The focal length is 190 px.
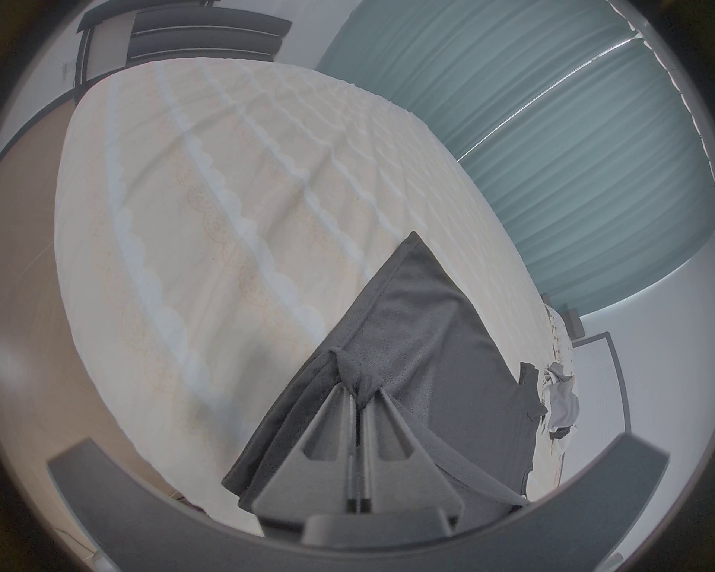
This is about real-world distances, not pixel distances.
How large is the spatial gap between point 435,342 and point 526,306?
69.2 cm

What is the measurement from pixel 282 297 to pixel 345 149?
24.1 cm

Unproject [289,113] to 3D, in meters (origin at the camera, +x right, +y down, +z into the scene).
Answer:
(-0.096, -0.248, 0.211)

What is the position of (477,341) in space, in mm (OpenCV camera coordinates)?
(167, 76, 235)

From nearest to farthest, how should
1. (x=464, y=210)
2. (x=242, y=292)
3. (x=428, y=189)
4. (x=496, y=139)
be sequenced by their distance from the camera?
1. (x=242, y=292)
2. (x=428, y=189)
3. (x=464, y=210)
4. (x=496, y=139)

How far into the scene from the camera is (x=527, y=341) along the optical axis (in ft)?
1.45

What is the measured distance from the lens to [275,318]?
119mm

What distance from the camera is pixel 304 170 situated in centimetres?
17.9

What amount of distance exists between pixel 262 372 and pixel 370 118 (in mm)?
556

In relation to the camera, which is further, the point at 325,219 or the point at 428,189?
the point at 428,189

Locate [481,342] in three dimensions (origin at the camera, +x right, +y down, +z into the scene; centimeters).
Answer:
(17.7, 8.0, 23.9)

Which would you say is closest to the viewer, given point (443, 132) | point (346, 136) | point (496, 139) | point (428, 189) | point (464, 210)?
point (346, 136)

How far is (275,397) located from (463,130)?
172.9 cm

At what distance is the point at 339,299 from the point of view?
0.15 meters

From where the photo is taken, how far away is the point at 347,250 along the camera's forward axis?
0.576 feet

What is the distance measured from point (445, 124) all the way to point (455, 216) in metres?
1.33

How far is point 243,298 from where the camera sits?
0.11 m

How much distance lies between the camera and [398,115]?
61.6 cm

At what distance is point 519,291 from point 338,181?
0.73m

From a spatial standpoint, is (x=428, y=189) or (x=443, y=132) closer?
(x=428, y=189)

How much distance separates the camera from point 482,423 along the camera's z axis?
185mm

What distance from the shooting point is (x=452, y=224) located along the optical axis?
1.198 feet
